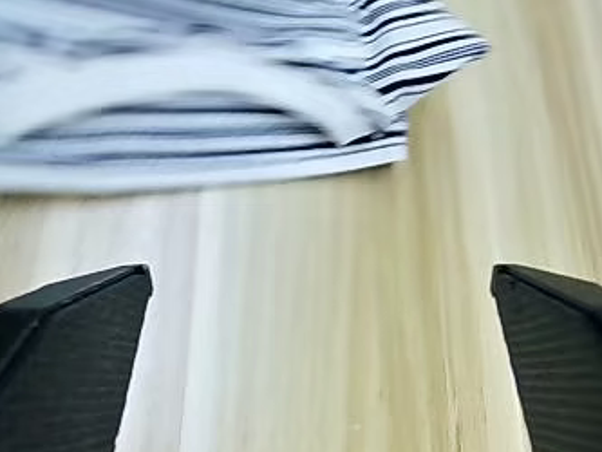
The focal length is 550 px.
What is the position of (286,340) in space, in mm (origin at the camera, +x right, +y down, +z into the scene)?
(-5, 41, 194)

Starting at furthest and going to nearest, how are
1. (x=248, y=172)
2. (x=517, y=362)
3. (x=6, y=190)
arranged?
(x=248, y=172) > (x=6, y=190) > (x=517, y=362)

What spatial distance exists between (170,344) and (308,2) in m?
0.163

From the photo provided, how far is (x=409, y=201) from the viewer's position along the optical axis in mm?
251

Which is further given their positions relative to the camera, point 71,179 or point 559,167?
point 559,167

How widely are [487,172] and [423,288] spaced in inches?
3.54

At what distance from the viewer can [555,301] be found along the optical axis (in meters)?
0.077

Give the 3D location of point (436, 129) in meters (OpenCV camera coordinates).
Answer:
(0.069, -0.049, 0.277)

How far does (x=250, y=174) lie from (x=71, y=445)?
136 mm

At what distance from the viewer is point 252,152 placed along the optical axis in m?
0.206

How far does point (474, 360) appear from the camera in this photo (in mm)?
244

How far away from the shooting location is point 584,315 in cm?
6.9

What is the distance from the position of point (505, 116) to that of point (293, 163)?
16.7 cm

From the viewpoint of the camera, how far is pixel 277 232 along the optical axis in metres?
0.206

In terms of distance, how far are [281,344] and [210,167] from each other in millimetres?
67

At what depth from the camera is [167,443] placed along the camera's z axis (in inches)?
6.28

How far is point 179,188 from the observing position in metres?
0.188

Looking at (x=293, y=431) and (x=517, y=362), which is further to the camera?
(x=293, y=431)

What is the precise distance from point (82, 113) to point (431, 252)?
0.155 metres

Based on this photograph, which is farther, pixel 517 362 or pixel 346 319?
pixel 346 319

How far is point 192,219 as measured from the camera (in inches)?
7.39

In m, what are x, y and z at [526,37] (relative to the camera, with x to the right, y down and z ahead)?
(0.156, -0.130, 0.374)

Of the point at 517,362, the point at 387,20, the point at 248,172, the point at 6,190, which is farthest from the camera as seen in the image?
the point at 387,20
